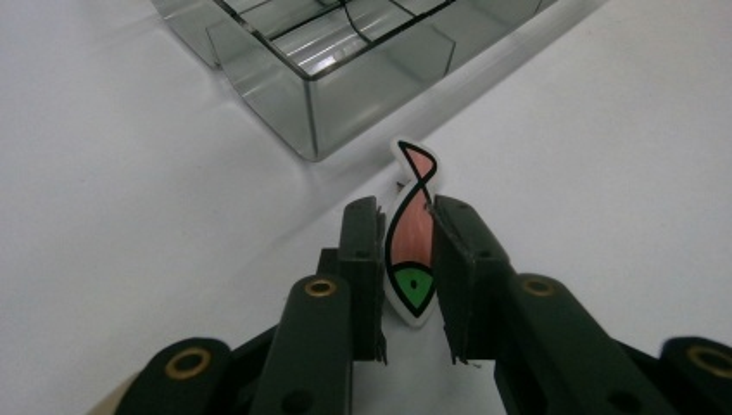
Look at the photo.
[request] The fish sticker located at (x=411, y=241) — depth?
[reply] 9.5 cm
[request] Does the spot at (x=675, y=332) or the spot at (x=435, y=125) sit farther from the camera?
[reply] the spot at (x=435, y=125)
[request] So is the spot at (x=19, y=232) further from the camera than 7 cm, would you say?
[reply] yes
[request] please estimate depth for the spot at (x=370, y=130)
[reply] 14.3 cm
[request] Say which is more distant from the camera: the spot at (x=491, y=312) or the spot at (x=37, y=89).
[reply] the spot at (x=37, y=89)
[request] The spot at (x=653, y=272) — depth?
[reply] 11.8 cm
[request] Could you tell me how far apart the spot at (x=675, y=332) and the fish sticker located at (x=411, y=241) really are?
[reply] 8.5 cm
